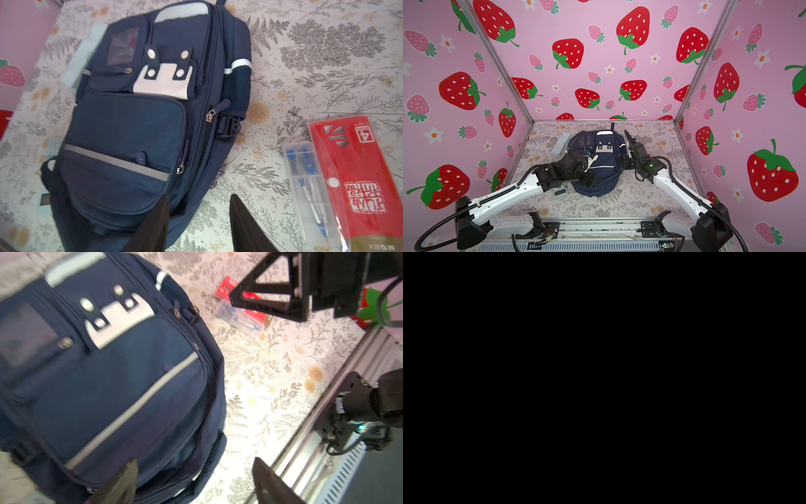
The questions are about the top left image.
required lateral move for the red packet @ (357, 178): right
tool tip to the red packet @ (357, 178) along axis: 0.08 m
